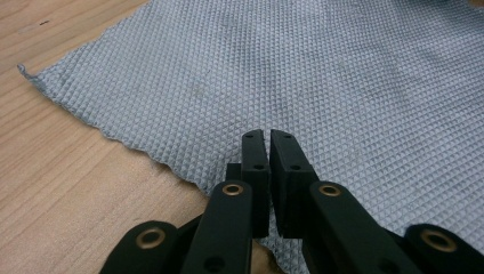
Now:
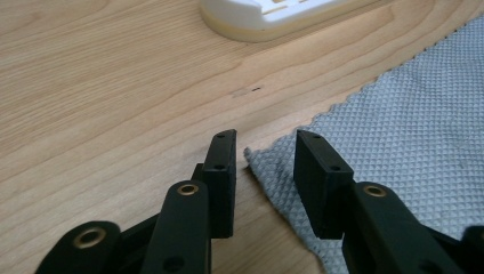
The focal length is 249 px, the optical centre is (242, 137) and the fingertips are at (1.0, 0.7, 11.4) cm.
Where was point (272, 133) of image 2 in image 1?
[59, 53]
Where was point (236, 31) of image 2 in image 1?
out of view
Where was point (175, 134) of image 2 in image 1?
out of view
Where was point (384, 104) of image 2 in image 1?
[168, 9]
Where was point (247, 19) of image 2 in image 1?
out of view
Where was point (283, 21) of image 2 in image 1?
out of view
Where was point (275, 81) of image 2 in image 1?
[64, 13]
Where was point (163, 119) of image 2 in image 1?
out of view
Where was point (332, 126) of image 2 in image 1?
[117, 34]
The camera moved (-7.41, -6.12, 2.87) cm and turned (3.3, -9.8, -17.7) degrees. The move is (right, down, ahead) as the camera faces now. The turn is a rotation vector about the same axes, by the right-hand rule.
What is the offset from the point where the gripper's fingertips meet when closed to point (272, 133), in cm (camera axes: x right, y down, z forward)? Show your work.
Match in image 1: (59, 53)
Lens distortion: small
With the camera's turn undone = (59, 53) rotated by (-3.3, 9.8, 17.7) degrees = (147, 36)
Parallax in x = 147 - 272 = -125 px
Pixels from centre = 147 - 242 = -95 px
Depth = (focal length * move right - pixels from centre * move ahead) / parallax = (249 * (-7.41) - (-95) * 2.87) / (-125) = (-1845.09 - (-272.65)) / (-125) = -1572.44 / (-125) = 12.6 cm
Right of the camera = (x - centre x) * depth / focal length = (272 - 242) * 12.6 / 249 = 1.5 cm
Down from the camera = (y - centre y) * depth / focal length = (133 - 137) * 12.6 / 249 = -0.2 cm
From the fingertips = (right, down, depth) - fingertips = (1.5, -0.2, 12.6) - (1.0, 0.7, 11.4) = (0.5, -0.9, 1.2) cm
Between the fingers? maybe
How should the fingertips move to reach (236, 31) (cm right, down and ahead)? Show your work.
Match in image 1: out of view, so can't triangulate
Depth by eye ≈ 15.1 cm
Right of the camera = (x - centre x) * depth / focal length = (236 - 242) * 15.1 / 249 = -0.4 cm
Down from the camera = (y - centre y) * depth / focal length = (31 - 137) * 15.1 / 249 = -6.4 cm
From the fingertips = (right, down, depth) - fingertips = (-0.4, -6.4, 15.1) - (1.0, 0.7, 11.4) = (-1.4, -7.1, 3.7) cm
Between the fingers? no
